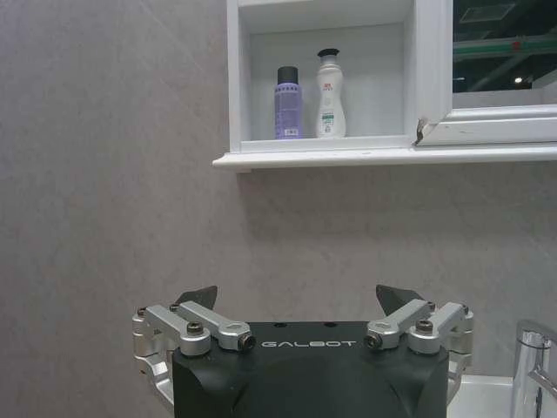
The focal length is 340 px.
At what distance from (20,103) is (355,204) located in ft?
2.236

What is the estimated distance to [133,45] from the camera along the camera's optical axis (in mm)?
648

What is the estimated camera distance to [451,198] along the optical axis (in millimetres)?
589

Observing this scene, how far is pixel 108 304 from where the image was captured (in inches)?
26.43

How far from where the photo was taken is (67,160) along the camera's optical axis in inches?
26.29

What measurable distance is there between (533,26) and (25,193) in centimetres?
94.5

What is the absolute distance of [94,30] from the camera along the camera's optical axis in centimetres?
65.3

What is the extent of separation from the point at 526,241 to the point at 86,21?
0.898m

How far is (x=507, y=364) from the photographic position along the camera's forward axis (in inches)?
23.34

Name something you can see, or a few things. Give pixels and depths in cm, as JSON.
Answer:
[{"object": "purple bottle", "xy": [288, 103], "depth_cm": 55.4}]

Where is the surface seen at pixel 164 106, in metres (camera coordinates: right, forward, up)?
(-0.220, 0.645, 0.202)

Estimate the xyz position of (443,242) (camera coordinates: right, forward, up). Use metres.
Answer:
(0.283, 0.594, -0.050)

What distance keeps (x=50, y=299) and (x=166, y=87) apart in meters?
0.482

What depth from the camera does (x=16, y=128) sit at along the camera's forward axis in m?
0.675

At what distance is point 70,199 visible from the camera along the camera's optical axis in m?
0.670
